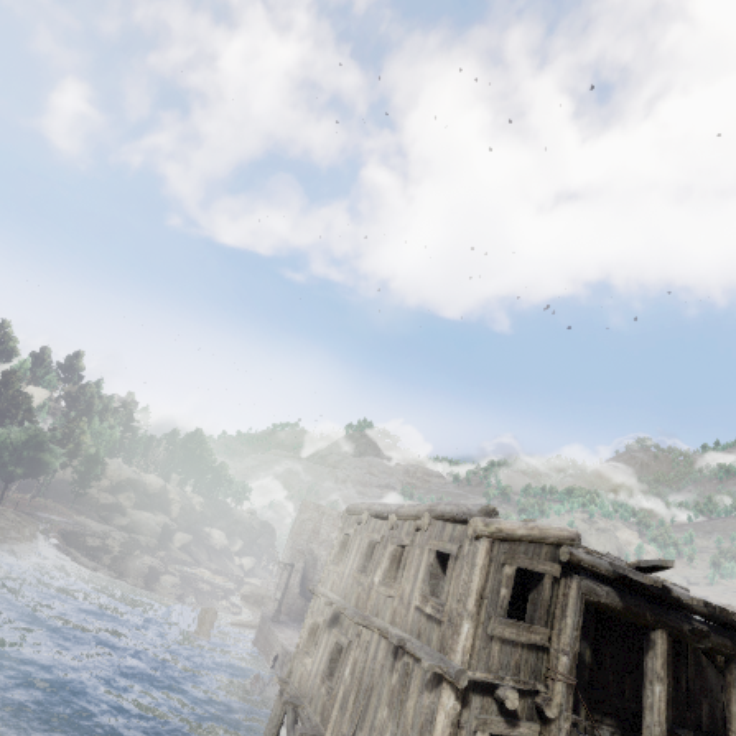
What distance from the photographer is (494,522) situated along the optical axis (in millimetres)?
10951

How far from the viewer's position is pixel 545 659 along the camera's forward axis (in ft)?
35.2

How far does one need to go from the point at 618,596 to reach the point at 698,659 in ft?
17.9

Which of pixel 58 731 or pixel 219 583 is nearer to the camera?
pixel 58 731

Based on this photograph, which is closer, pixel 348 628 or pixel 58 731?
pixel 348 628

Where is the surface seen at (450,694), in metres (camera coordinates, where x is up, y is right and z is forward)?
(-5.78, 1.44, 9.77)

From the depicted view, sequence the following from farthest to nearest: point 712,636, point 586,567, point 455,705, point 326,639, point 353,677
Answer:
1. point 326,639
2. point 353,677
3. point 712,636
4. point 586,567
5. point 455,705

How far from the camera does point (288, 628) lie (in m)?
45.8

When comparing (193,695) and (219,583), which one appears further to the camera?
(219,583)

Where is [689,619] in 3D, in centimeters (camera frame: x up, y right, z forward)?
(-537, 683, 1180)

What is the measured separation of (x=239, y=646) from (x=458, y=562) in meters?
37.7

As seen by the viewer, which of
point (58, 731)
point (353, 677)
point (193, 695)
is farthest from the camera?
point (193, 695)

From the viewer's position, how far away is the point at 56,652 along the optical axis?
94.0ft

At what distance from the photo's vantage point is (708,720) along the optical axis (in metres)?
14.1

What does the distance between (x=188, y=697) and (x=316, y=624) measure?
1612 centimetres

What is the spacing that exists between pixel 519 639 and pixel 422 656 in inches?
74.9

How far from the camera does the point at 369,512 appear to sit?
16.8 meters

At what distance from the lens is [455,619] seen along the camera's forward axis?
10.4m

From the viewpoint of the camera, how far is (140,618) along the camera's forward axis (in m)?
41.2

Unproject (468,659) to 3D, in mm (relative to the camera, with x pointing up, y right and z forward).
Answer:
(-5325, 1817, 10046)

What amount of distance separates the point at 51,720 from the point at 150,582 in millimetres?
41310

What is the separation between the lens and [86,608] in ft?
130

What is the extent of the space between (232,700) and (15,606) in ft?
51.5
